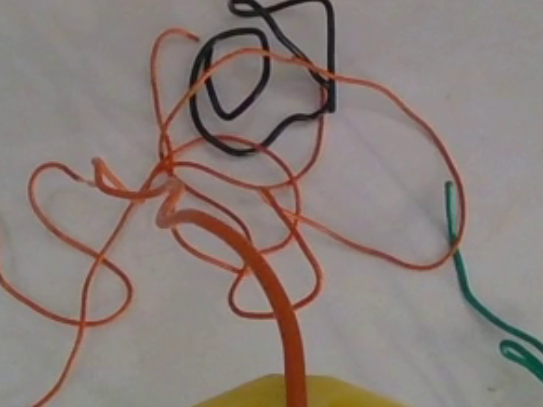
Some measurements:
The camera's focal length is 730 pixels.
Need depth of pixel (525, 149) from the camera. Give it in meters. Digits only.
0.300

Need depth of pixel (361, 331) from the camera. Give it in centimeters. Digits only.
28.0

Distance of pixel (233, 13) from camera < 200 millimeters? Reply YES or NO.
NO

